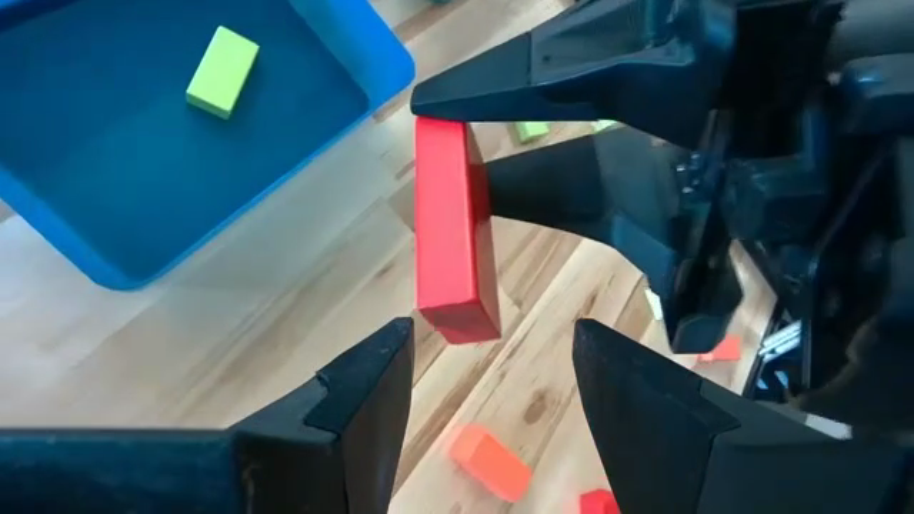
### For someone standing opposite the camera and facing it, is the bar located at column 452, row 227 to their right or left of the yellow-green block located at column 224, row 70?
a) right
b) left
b)

### If a line-scan sensor read this frame column by column starting from the left edge, which would it capture first, the yellow-green block located at column 224, row 70 or the bar located at column 452, row 227?
a) the bar
b) the yellow-green block
b)

### If the bar located at column 452, row 227 were perfectly sharp in this shot, would any blur on the yellow-green block located at column 224, row 70 come from it being behind the focus or in front of the focus?
a) in front of the focus
b) behind the focus
b)

### If a horizontal line sweeps down the photo from its top edge, which would it touch first, the bar located at column 452, row 227 or the yellow-green block located at column 224, row 70?
a) the bar
b) the yellow-green block
b)

### With view-space z negative in front of the camera, would the yellow-green block located at column 224, row 70 or the bar located at column 452, row 227 have a z of smaller magnitude? Select the bar located at column 452, row 227 or the yellow-green block located at column 224, row 70.
a) the bar
b) the yellow-green block
a)

### If this picture were rotated 90 degrees clockwise, which of the bar located at column 452, row 227 or the yellow-green block located at column 224, row 70 would be further left?
a) the yellow-green block
b) the bar
b)

